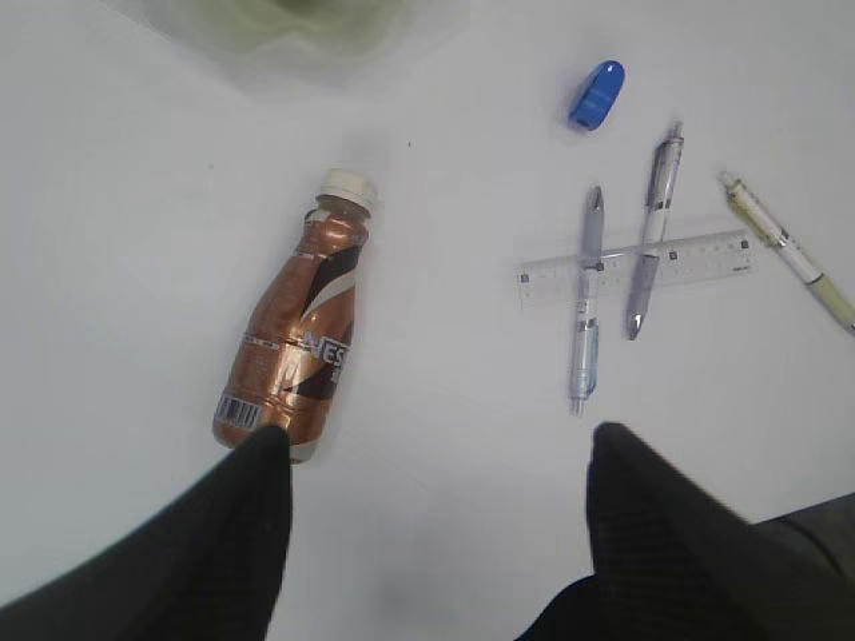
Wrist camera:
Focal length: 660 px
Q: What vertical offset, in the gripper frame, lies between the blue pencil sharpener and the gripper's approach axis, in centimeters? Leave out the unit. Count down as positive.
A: -4.4
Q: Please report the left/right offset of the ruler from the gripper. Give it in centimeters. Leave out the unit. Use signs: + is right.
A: 17.0
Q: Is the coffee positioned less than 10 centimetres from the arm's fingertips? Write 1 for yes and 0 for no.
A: 0
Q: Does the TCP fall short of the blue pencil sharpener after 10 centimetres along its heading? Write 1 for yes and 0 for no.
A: 1
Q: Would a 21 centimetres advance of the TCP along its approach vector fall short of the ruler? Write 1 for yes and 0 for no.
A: 1
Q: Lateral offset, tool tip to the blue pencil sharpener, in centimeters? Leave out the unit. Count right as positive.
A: 9.8
